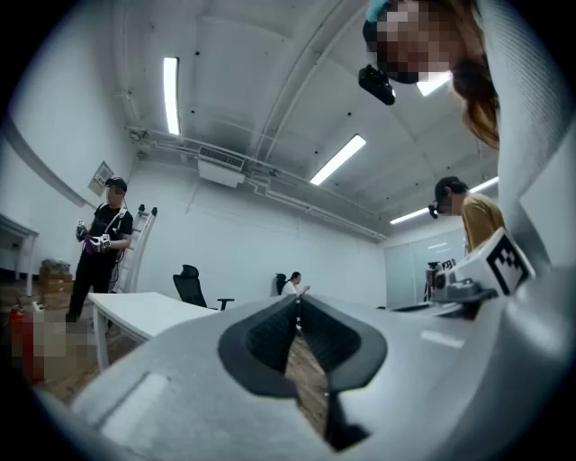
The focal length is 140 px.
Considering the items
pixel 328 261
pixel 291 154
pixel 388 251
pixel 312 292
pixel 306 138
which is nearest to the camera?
pixel 306 138

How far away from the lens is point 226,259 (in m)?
2.335

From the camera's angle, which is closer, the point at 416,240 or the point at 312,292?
the point at 312,292

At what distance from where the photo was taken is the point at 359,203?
375.4 cm

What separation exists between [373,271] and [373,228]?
1.495 m

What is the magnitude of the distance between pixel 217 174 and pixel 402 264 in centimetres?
554.5

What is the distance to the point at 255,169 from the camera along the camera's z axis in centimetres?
264.5

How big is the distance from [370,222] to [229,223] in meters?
4.317

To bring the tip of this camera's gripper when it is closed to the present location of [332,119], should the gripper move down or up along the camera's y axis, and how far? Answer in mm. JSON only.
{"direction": "up", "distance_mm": 1800}

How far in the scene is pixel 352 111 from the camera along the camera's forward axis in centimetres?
162.6

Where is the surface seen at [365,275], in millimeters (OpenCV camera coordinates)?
(2266, 1511, 3884)

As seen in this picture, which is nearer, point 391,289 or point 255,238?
point 255,238

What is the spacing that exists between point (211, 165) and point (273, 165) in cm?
124.8

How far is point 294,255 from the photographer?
3013 millimetres

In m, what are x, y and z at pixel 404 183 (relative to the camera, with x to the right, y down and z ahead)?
(2.769, -1.117, 2.769)

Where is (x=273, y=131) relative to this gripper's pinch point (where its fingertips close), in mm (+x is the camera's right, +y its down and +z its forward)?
(-371, -1694, 1915)

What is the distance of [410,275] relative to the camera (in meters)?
3.251

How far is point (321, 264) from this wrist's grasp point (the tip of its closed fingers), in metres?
3.331

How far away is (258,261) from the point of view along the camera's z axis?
2.606 metres

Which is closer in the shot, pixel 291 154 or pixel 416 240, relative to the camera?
pixel 291 154

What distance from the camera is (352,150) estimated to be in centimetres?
169.3

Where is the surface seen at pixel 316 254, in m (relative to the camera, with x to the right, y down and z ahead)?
(0.545, 0.665, 3.288)

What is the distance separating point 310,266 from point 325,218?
1270 millimetres

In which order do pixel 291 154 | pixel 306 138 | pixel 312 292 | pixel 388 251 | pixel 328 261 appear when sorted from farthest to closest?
pixel 388 251
pixel 328 261
pixel 312 292
pixel 291 154
pixel 306 138

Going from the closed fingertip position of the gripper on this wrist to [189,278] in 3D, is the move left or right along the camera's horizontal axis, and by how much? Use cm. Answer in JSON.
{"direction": "left", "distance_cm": 132.2}

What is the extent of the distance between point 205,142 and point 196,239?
1866 millimetres

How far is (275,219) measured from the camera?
311.5cm
